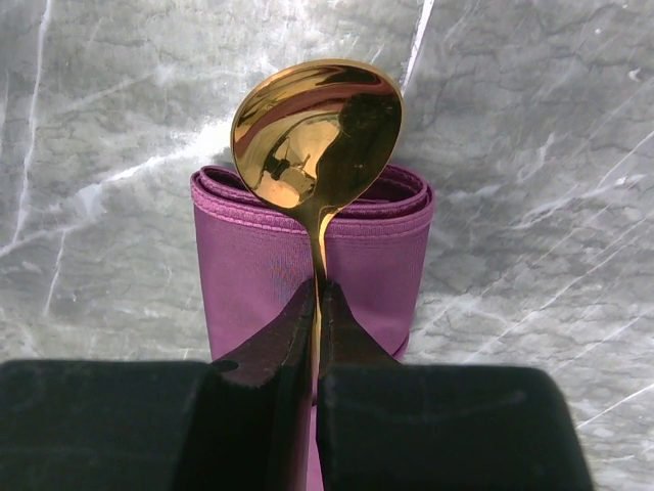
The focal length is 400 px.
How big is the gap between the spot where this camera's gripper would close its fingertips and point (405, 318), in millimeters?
36

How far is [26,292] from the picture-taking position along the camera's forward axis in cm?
19.9

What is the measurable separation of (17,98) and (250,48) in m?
0.094

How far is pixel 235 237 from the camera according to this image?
5.51 inches

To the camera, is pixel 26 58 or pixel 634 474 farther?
pixel 634 474

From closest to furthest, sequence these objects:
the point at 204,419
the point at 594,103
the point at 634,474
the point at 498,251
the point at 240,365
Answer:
the point at 204,419 < the point at 240,365 < the point at 594,103 < the point at 498,251 < the point at 634,474

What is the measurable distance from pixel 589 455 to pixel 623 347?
79mm

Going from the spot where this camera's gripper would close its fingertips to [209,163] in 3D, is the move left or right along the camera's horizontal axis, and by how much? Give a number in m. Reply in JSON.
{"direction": "left", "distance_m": 0.043}

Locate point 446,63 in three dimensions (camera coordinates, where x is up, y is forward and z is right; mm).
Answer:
(58, 129, 36)

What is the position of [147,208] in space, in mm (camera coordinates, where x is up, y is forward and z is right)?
(15, 167, -78)

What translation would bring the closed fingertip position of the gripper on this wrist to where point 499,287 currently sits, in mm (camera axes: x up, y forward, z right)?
(0, 19, 75)

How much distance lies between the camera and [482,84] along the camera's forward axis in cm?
13.1

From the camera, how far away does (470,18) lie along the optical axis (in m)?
0.122

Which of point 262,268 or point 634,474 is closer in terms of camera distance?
point 262,268

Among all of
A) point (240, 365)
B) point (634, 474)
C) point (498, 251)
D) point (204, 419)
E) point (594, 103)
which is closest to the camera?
point (204, 419)

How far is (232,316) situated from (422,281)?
0.267ft

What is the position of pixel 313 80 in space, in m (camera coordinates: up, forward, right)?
(0.039, 0.095, -0.005)

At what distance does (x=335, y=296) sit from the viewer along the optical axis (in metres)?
0.128

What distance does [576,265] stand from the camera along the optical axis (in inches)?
6.28

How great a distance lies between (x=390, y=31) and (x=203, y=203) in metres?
0.083

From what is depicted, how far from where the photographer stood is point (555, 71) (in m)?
0.127

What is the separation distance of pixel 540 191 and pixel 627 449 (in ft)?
0.534

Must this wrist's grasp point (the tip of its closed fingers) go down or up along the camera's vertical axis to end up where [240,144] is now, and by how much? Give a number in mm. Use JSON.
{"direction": "up", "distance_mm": 43}

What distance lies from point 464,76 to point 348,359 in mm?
100

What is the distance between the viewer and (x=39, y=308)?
204 millimetres

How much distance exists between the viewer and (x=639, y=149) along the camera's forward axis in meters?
0.136

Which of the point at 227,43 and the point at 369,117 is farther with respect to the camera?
the point at 227,43
